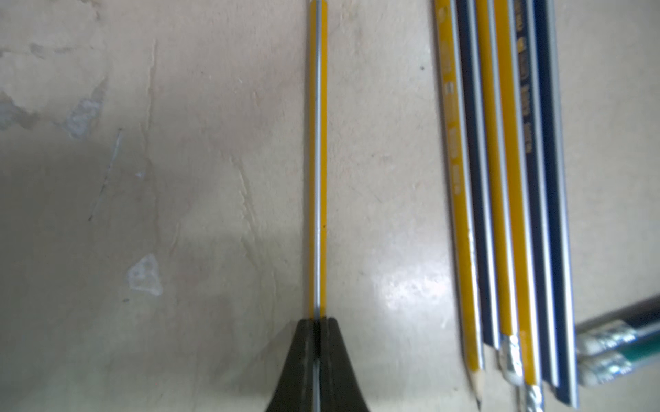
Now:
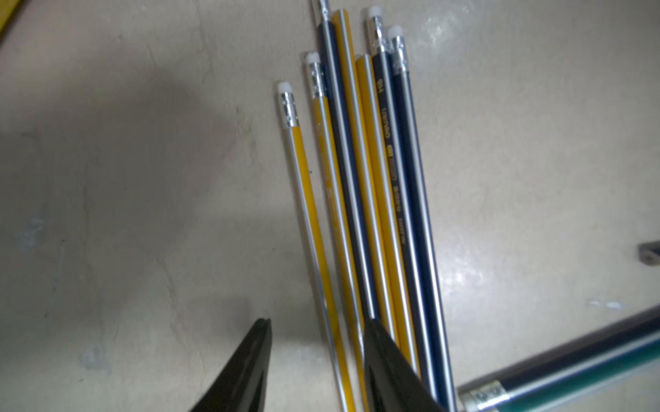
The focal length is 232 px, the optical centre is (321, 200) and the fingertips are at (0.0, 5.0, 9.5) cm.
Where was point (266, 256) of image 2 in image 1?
[364, 162]
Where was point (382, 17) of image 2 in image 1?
out of view
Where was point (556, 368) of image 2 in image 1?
out of view
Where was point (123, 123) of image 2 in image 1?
out of view
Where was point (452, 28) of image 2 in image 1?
out of view
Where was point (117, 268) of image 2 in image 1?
[183, 166]
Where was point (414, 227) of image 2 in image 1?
[543, 134]
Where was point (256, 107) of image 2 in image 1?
out of view
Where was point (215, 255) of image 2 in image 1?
[302, 158]
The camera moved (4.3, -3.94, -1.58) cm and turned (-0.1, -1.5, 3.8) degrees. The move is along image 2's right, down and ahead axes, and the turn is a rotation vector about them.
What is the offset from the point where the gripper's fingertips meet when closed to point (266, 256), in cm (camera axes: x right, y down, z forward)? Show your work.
Match in image 1: (364, 162)
Lens distortion: small
Without the rotation = (364, 162) rotated by (0.1, 1.5, -3.8) degrees = (368, 158)
Disparity in x = 368 - 266 = 102 px
Pixels from centre = 368 - 321 = 47 px
Depth = (focal length * move right - pixels from centre * move ahead) / disparity = (232 * 4.3 - 47 * (-1.58)) / 102 = (997.6 - (-74.26)) / 102 = 1071.86 / 102 = 10.5 cm
Right of the camera = (x - centre x) * depth / focal length = (266 - 321) * 10.5 / 232 = -2.5 cm
Down from the camera = (y - centre y) * depth / focal length = (256 - 200) * 10.5 / 232 = 2.5 cm
From the fingertips = (right, down, depth) - fingertips = (-2.5, 2.5, 10.5) - (0.0, 5.0, 9.5) = (-2.5, -2.5, 1.0) cm
If I closed now, would that point be between the fingertips? no
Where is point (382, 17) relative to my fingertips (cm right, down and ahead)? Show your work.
Match in image 1: out of view, so can't triangulate
Depth ≈ 9.6 cm
Right of the camera ≈ 2.6 cm
Down from the camera ≈ -7.2 cm
From the fingertips = (right, down, depth) - fingertips = (2.6, -7.2, 9.6) - (0.0, 5.0, 9.5) = (2.6, -12.2, 0.1) cm
If I closed now, would that point be between the fingertips? no
